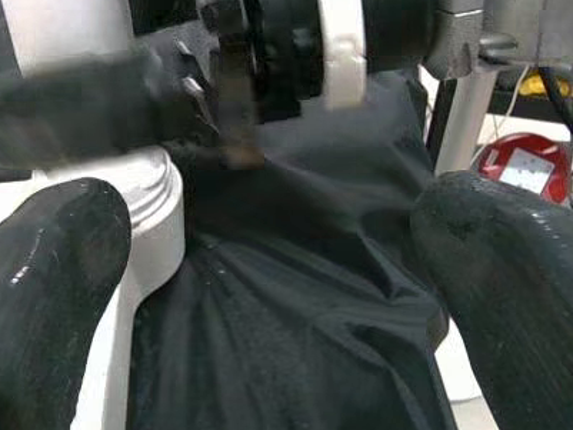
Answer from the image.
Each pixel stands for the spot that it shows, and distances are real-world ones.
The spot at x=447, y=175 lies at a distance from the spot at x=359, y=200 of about 159 mm.
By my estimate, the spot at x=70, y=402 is 75 mm from the camera.
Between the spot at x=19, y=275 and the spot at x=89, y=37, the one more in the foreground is the spot at x=19, y=275.
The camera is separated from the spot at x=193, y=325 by 204 mm.
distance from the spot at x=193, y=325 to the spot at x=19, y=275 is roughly 144 mm
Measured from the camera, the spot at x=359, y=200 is 257 mm away.
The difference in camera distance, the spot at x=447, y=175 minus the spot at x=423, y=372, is -103 mm.
